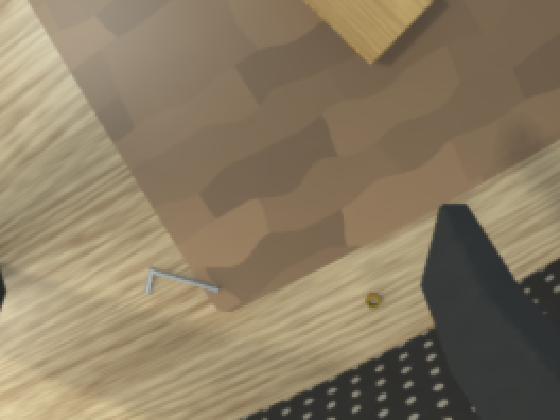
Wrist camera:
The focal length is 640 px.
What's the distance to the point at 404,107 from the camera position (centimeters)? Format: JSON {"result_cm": 38.8}
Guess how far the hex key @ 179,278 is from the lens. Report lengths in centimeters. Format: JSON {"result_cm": 42.8}
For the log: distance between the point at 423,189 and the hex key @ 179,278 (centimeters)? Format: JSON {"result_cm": 17.1}
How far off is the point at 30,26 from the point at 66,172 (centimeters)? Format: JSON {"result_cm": 10.3}
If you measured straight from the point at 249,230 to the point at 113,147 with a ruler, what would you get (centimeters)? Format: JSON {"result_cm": 10.5}
